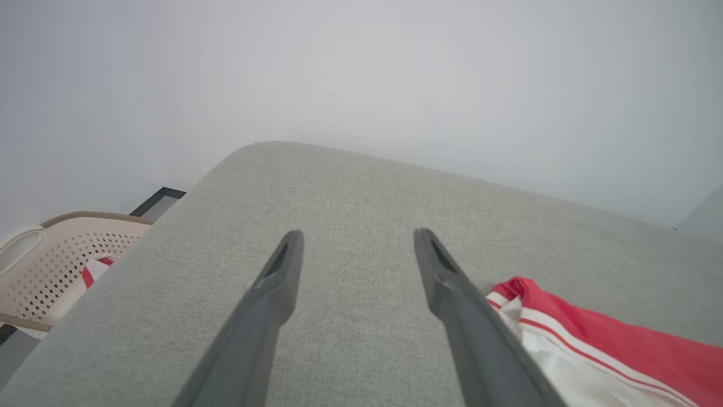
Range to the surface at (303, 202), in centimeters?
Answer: It's 33.4 centimeters away.
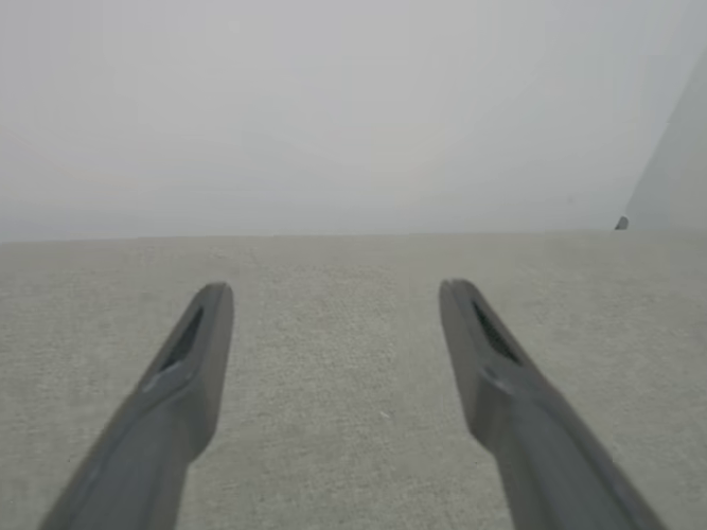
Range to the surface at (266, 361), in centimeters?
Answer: It's 25.9 centimeters away.
